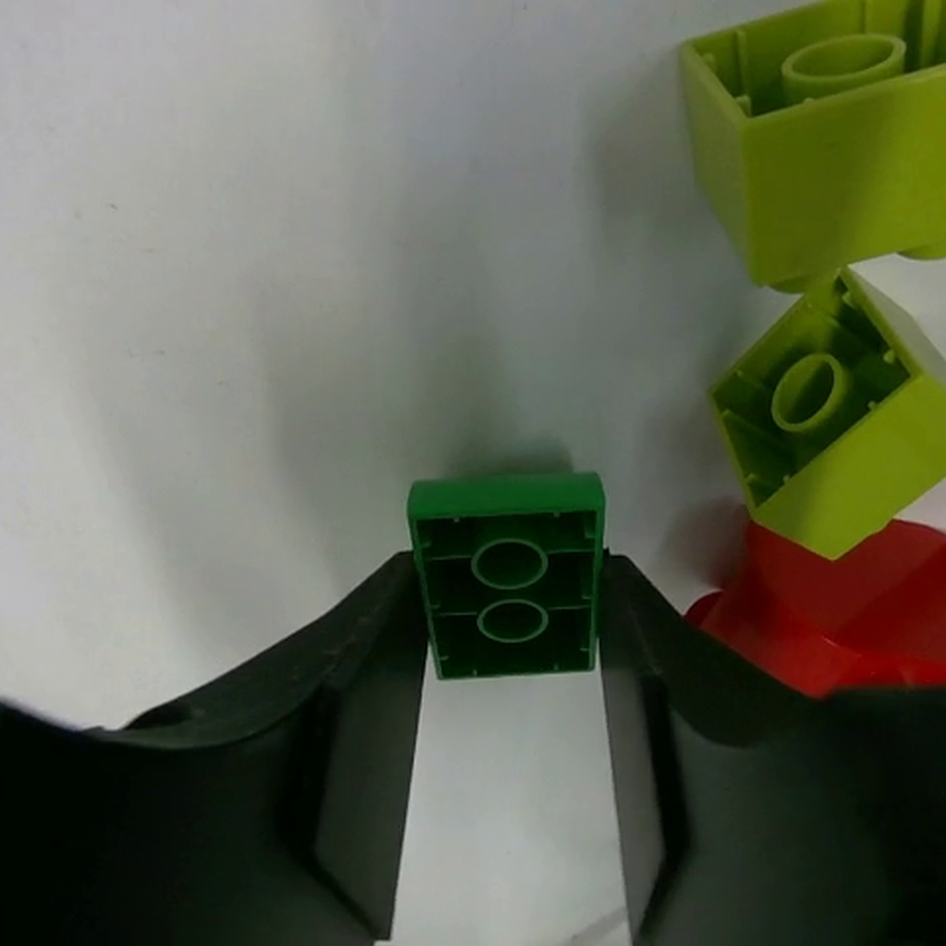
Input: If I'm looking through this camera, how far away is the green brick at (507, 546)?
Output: The green brick at (507, 546) sits about 5.2 inches away.
